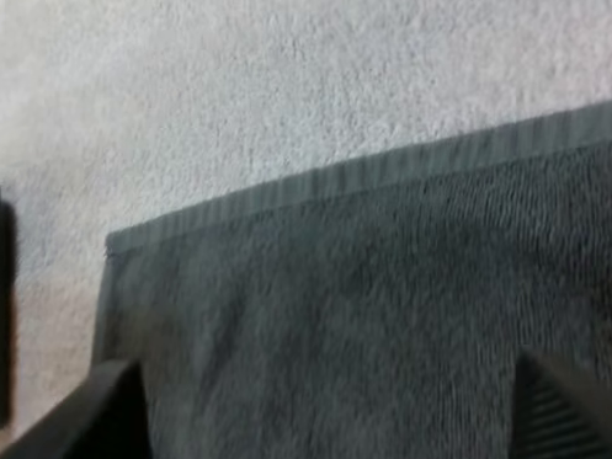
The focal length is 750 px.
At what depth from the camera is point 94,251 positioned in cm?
41.6

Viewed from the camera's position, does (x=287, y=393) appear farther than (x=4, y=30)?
No

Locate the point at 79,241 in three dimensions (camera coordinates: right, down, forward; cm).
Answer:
(-13.0, 0.7, 42.8)

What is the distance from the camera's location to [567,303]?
0.720 feet

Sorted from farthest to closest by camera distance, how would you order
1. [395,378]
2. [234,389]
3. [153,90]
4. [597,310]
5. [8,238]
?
1. [8,238]
2. [153,90]
3. [234,389]
4. [395,378]
5. [597,310]

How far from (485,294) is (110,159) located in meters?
0.248

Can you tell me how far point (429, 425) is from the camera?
24.9 centimetres

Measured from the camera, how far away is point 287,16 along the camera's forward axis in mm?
322

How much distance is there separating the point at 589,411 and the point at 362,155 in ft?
0.655

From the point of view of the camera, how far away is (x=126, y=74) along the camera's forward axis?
412 millimetres

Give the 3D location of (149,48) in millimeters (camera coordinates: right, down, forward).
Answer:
(-83, -97, 398)

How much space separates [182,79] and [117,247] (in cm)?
9.7

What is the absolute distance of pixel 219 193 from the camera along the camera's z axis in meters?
0.343

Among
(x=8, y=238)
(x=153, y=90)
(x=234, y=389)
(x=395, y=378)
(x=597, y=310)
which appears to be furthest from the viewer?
(x=8, y=238)

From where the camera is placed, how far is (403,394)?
0.257m

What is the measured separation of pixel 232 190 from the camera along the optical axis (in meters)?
0.336

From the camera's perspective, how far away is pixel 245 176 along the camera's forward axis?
0.331 m

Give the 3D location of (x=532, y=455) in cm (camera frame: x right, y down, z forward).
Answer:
(3.2, 3.2, 10.7)

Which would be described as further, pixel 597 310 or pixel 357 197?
pixel 357 197

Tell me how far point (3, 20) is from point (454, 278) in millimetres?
430

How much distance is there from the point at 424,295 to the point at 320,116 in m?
0.090

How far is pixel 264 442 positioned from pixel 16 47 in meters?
0.354

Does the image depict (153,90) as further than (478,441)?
Yes
